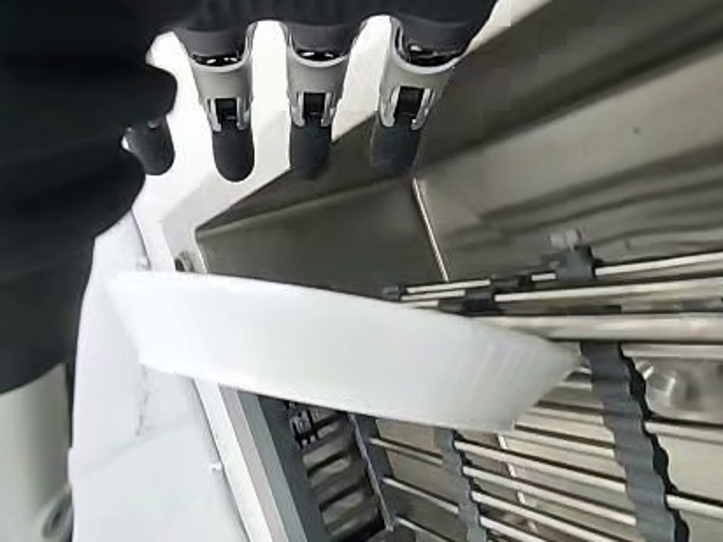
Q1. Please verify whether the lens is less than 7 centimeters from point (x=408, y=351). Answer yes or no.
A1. No

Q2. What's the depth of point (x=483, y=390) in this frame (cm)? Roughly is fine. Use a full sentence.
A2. Point (x=483, y=390) sits 17 centimeters from the camera.

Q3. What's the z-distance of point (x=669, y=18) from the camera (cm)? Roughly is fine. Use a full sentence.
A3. Point (x=669, y=18) is at a depth of 15 centimeters.

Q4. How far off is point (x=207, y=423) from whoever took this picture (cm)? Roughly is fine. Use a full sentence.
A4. Point (x=207, y=423) sits 48 centimeters from the camera.

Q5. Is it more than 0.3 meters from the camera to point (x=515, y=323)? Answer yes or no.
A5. No

